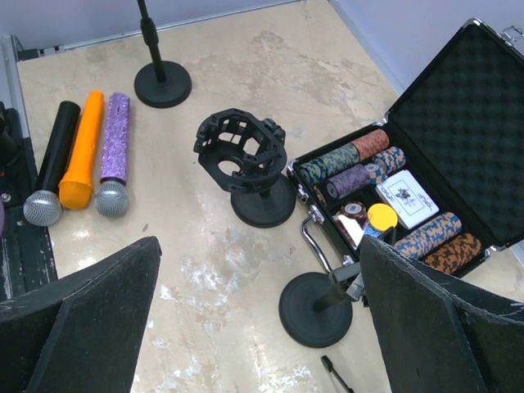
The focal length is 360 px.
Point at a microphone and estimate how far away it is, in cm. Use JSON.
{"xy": [42, 205], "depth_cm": 52.5}
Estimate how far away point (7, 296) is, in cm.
50.2
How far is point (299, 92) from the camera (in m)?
0.724
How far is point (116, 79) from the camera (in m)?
0.700
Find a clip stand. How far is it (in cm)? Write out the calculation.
Position in the image: (225, 145)
Endpoints: (222, 187), (283, 142)
Size in pixels = √((283 − 222)² + (187 − 142)²) = 76 px
Actual size ≈ 8.6 cm
Distance = focal length × actual size ÷ size in pixels = 360 × 8.6 ÷ 76 = 40.7 cm
